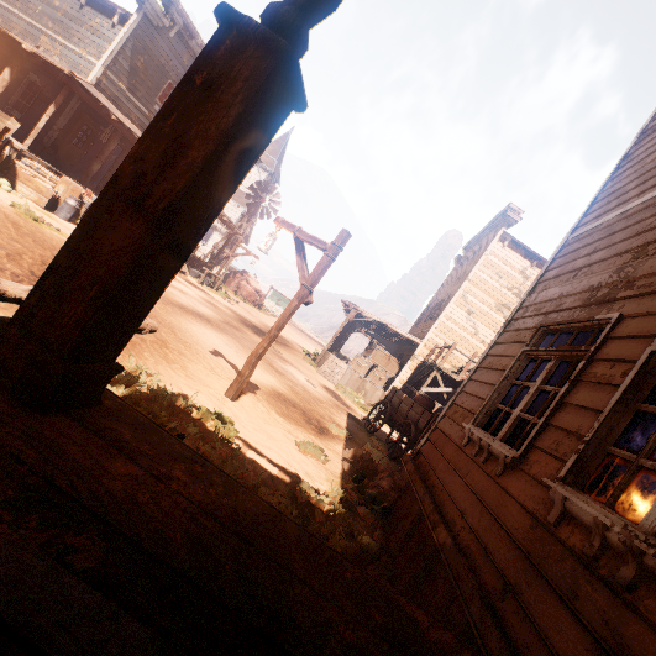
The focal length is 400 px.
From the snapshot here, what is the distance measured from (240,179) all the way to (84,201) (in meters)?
14.4

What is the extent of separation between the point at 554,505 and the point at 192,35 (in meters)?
21.3

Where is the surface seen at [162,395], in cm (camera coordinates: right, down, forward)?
(-194, 81, 474)

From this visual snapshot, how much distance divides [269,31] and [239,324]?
15137 mm

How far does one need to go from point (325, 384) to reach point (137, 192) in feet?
48.9

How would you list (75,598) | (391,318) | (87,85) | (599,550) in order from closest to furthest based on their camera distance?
1. (75,598)
2. (599,550)
3. (87,85)
4. (391,318)

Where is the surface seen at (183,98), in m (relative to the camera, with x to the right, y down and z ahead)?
(-0.54, -0.86, 1.56)

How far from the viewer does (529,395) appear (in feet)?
12.4

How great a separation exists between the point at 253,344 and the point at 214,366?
19.6 ft

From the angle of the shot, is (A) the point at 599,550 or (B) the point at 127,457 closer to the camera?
(B) the point at 127,457

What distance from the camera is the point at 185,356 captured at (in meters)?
7.34

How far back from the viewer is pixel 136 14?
15.5 m

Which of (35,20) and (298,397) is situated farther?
(35,20)

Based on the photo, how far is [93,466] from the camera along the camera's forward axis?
1.40m

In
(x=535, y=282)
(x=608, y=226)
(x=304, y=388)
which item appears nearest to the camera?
(x=608, y=226)

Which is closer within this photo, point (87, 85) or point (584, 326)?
point (584, 326)

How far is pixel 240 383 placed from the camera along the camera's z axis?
653 cm

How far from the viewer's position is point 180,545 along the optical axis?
129 centimetres

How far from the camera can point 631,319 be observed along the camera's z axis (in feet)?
9.83

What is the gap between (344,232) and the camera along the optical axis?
6.58 meters

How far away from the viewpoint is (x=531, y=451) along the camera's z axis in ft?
10.1

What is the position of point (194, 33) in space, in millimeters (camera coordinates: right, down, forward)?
(-5508, -12199, 17346)

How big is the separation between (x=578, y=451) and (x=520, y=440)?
3.22 ft
